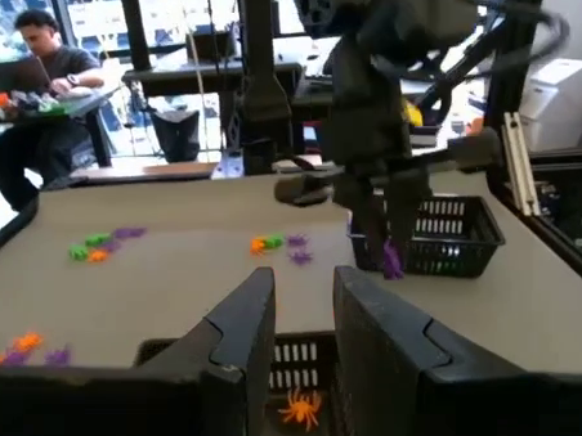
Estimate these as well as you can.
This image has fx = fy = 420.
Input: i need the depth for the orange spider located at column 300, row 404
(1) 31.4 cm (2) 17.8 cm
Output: 1
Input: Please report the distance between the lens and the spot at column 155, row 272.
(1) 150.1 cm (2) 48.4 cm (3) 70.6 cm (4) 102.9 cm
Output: 2
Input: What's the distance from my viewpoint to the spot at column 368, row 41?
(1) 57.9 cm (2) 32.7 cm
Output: 2
